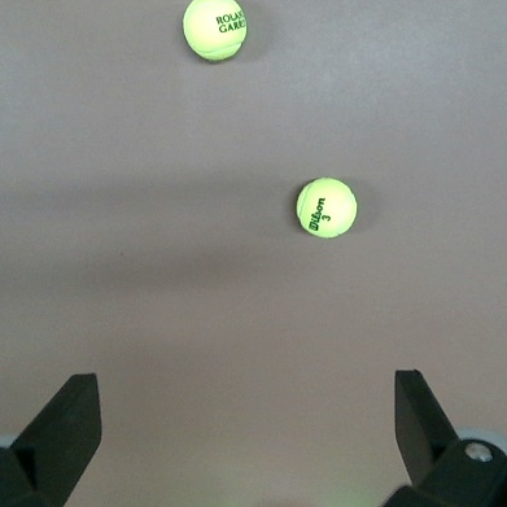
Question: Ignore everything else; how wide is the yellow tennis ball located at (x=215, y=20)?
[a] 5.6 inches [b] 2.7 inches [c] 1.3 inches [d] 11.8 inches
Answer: b

